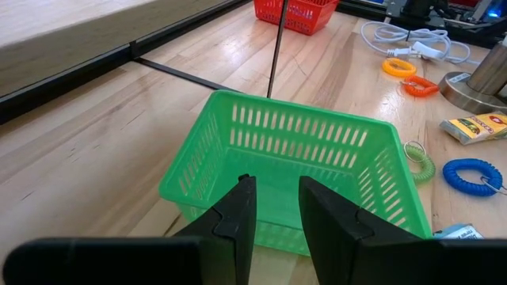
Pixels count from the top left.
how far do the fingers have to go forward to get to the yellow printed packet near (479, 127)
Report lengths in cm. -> ~18.4 cm.
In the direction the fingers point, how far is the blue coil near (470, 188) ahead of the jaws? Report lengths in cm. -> ~11.5 cm.
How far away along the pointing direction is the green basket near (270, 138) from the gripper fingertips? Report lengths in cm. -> ~12.8 cm.
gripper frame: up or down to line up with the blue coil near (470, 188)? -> Down.
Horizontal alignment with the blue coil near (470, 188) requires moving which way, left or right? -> Right.
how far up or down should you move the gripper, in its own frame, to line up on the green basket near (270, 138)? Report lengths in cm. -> Down: 2.0 cm.
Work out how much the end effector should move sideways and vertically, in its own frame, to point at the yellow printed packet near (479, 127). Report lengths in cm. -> Right: 24.6 cm, down: 2.5 cm.
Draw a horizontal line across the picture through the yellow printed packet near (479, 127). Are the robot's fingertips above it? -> No.
